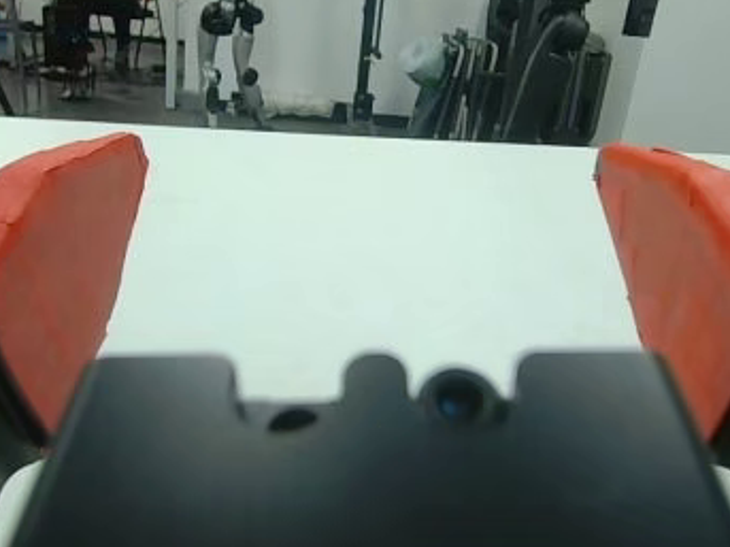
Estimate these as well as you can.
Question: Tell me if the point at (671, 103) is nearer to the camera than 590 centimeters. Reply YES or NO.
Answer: YES.

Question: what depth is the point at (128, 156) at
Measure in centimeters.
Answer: 12.7 centimeters.

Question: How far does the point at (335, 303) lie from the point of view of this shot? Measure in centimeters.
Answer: 32.7 centimeters.

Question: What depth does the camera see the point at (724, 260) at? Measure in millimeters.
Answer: 89 millimeters.

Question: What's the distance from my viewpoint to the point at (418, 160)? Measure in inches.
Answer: 23.3 inches.

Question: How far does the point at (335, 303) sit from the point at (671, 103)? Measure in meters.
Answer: 2.460 meters.

